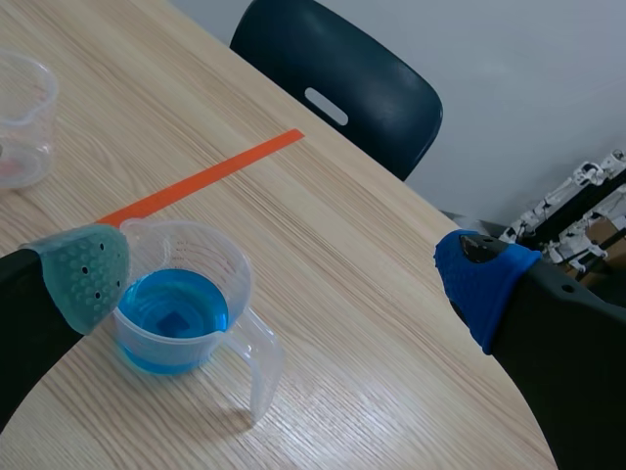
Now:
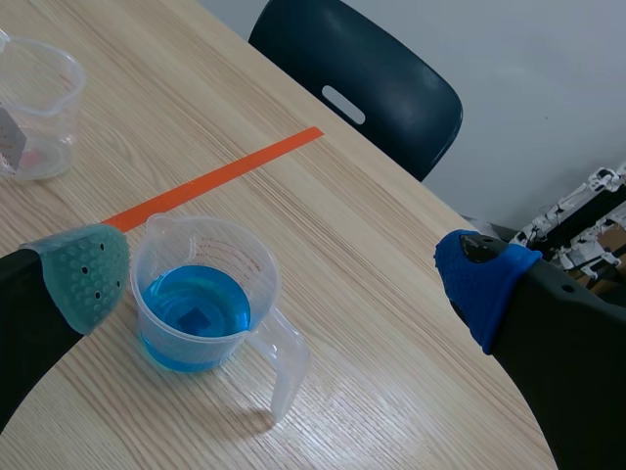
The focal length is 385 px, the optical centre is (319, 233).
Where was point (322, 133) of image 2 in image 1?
[303, 135]
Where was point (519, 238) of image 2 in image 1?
[508, 234]
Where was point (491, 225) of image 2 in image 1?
[481, 222]
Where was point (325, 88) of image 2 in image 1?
[307, 90]
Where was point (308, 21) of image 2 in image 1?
[288, 24]
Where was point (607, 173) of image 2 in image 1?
[592, 167]
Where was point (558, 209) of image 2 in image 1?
[546, 204]
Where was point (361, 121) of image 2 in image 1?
[344, 123]
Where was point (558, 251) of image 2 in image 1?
[546, 245]
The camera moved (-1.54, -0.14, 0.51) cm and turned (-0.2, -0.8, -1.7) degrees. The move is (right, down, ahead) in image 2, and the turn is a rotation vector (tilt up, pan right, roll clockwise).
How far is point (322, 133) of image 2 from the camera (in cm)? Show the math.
Same point in image 1: (303, 135)
Lens distortion: small
Without the rotation = (303, 135) rotated by (0.2, 0.8, 1.7) degrees = (311, 133)
Shift in x = 311 - 322 = -11 px
Pixels from centre = 311 - 319 = -8 px
Depth = (focal length × move right - pixels from centre × move ahead) / shift = (385 × (-1.54) - (-8) × 0.51) / (-11) = (-592.9 - (-4.08)) / (-11) = -588.82 / (-11) = 53.5 cm
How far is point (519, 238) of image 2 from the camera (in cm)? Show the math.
Same point in image 1: (508, 234)
Lens distortion: small
Without the rotation = (508, 234) rotated by (0.2, 0.8, 1.7) degrees = (515, 238)
Shift in x = 515 - 519 = -4 px, too small to triangulate
Depth ≈ 171.0 cm
